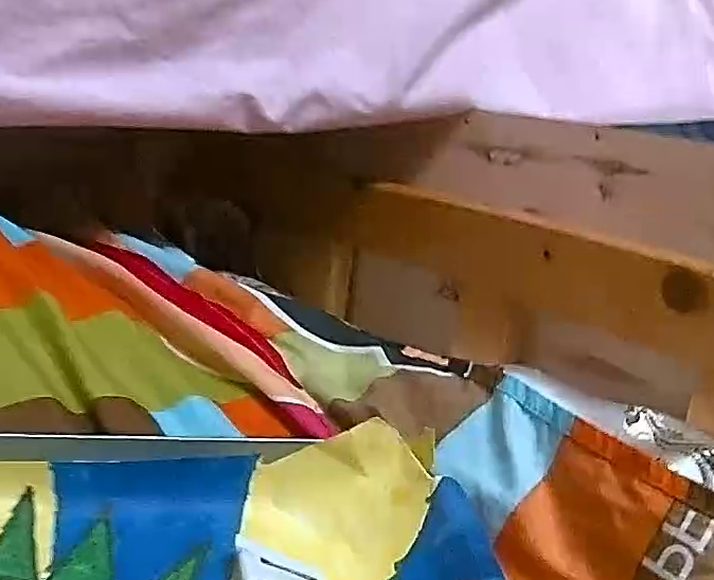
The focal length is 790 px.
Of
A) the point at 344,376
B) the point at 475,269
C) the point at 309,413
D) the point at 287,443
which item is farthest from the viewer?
the point at 475,269

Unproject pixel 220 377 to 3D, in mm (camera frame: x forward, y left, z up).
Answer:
(453, 80, -51)

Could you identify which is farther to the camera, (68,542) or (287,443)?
(287,443)

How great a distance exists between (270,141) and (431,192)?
204 mm

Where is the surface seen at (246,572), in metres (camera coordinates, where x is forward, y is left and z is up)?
(0.302, 0.043, -0.114)

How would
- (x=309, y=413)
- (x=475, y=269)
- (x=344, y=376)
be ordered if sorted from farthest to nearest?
(x=475, y=269)
(x=344, y=376)
(x=309, y=413)

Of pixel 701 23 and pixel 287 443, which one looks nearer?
pixel 287 443

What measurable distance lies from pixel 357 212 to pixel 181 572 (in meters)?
0.39

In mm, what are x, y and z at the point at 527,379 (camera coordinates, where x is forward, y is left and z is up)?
(413, -92, -45)

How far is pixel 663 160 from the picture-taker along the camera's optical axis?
0.47m

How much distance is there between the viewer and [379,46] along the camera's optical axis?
0.57 meters

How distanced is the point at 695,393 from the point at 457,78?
11.63 inches

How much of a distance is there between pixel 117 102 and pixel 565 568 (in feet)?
1.32

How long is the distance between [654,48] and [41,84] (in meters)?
0.50

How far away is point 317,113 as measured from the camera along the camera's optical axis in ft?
1.86

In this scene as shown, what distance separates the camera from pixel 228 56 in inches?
21.50

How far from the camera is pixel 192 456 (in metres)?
0.36

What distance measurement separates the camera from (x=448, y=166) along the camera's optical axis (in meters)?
0.60

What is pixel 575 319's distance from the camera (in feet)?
1.59

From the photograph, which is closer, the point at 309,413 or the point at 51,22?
the point at 309,413

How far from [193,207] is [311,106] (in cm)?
24.9

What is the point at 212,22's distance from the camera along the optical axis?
0.53 m

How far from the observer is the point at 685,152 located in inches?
18.01
